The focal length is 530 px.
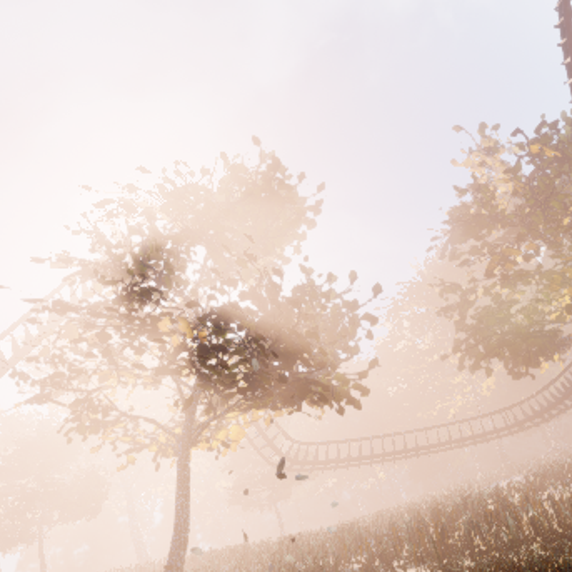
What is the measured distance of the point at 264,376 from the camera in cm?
1636

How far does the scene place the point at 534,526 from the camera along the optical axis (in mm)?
16613

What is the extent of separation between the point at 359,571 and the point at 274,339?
9810mm

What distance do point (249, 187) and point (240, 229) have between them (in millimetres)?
1612

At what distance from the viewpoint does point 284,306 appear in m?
16.5

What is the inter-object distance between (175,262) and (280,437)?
35541 millimetres

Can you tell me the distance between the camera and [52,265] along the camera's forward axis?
20.4 metres

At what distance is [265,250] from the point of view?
781 inches

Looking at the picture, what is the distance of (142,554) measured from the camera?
54.7 m

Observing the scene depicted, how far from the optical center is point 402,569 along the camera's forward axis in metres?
19.7

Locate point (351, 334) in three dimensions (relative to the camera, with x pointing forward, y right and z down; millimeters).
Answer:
(19407, 2442, 1668)

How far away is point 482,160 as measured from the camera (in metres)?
34.7

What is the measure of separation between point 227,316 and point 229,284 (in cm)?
96

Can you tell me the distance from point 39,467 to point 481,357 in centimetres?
3442

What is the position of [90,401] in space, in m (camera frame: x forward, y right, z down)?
(17.72, -5.79, 3.39)

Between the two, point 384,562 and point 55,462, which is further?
point 55,462

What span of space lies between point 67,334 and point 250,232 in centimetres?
727

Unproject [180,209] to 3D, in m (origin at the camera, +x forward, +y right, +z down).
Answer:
(18.90, -3.50, -2.74)

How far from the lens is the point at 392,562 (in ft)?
71.7

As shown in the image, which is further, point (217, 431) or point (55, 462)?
point (55, 462)
